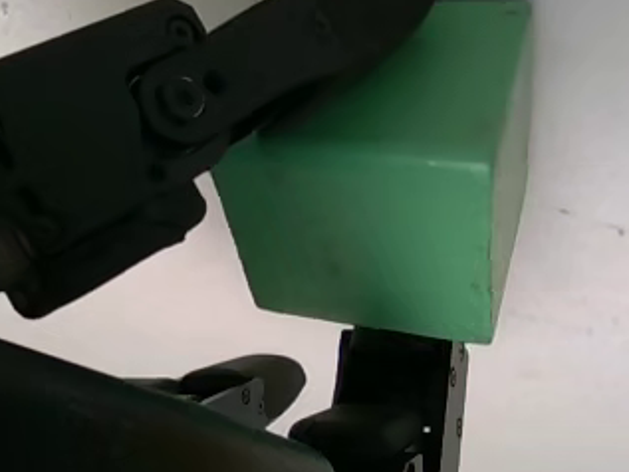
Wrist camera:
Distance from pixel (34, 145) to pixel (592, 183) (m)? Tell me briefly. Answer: The distance is about 0.149 metres.
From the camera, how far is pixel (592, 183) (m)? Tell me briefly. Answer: Its depth is about 0.195 metres.
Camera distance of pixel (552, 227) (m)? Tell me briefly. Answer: Pixel (552, 227) sits about 0.215 metres away.
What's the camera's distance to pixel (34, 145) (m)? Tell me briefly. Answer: I'd estimate 0.082 metres.
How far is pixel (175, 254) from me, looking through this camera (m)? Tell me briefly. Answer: Estimated at 0.284 metres.
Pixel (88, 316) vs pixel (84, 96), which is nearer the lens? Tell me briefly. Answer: pixel (84, 96)
